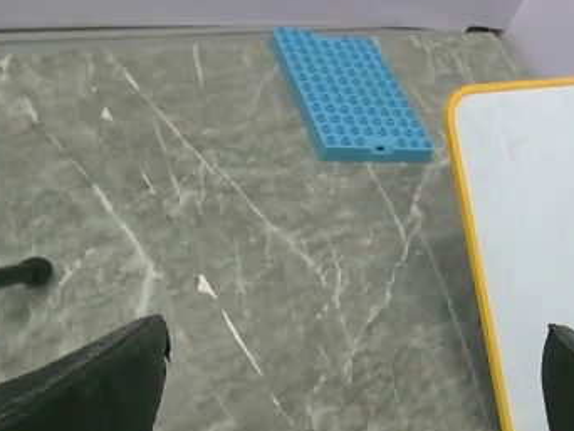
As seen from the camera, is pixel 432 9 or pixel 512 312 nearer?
pixel 512 312

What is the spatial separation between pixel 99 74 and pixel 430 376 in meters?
0.405

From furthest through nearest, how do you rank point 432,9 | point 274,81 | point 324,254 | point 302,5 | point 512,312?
point 432,9, point 302,5, point 274,81, point 324,254, point 512,312

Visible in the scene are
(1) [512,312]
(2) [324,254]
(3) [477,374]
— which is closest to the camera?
(1) [512,312]

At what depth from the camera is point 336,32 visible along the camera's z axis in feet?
2.782

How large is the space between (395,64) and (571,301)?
1.397 ft

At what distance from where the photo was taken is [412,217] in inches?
24.69

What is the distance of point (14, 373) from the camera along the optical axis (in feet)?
1.395

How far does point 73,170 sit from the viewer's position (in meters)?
0.552

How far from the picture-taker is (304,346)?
49.4 centimetres

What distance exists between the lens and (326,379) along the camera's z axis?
1.570 ft

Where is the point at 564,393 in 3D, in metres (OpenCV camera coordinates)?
(0.055, 0.035, 0.122)

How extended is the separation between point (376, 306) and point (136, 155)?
9.45 inches

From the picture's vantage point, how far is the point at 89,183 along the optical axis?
548 millimetres

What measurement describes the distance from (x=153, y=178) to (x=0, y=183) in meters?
0.112

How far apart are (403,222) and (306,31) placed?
0.904 ft

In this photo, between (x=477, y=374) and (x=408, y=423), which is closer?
(x=408, y=423)

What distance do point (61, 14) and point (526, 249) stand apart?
496 mm

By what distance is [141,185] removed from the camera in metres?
0.562

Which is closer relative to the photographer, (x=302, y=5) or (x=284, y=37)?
(x=284, y=37)

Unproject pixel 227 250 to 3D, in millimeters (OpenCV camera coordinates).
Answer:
(-46, 29, 538)

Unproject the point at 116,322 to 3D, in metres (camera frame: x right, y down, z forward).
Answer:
(-0.116, 0.075, 0.468)

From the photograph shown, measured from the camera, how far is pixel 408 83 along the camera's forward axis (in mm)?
792
